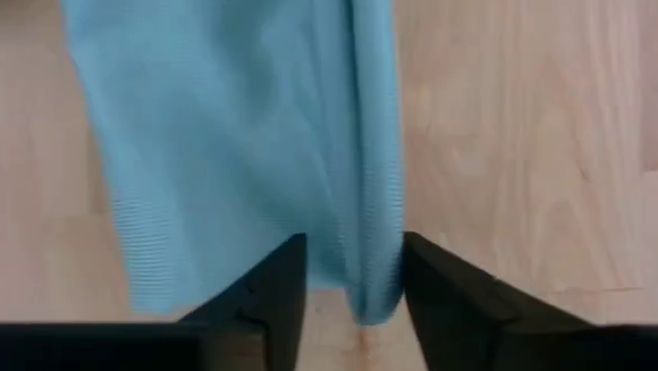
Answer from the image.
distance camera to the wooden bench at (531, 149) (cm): 14.5
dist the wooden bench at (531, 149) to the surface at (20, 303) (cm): 20.6
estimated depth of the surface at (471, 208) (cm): 14.4
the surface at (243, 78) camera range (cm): 12.9
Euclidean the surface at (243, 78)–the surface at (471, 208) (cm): 9.8
